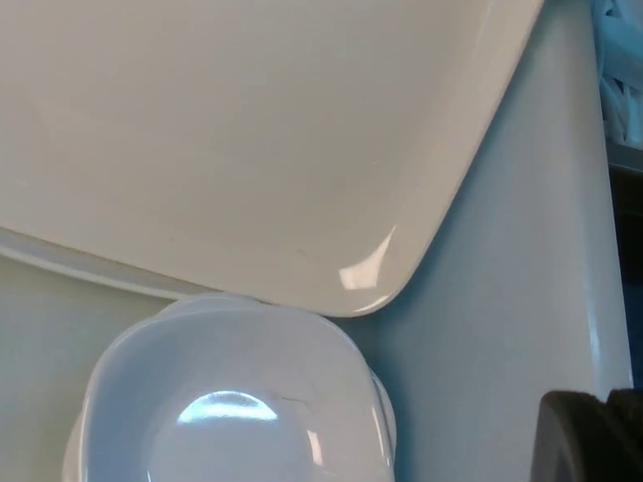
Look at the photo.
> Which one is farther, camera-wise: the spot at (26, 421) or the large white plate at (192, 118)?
The large white plate at (192, 118)
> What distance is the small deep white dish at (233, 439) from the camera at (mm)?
334 mm
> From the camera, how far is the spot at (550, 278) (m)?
0.287 m
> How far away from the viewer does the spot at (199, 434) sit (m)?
0.329 m
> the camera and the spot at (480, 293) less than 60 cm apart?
Yes
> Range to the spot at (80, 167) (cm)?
36.3 cm
